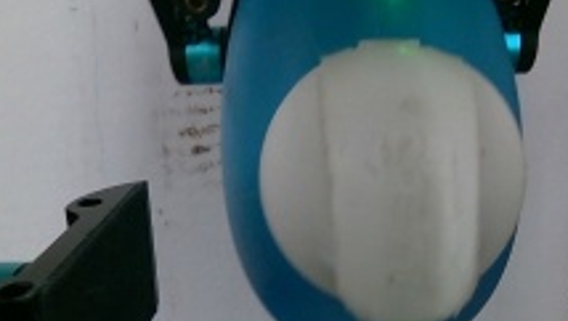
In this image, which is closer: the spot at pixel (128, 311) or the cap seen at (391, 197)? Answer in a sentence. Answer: Of the spot at pixel (128, 311) and the cap seen at (391, 197), the camera is closer to the cap seen at (391, 197).
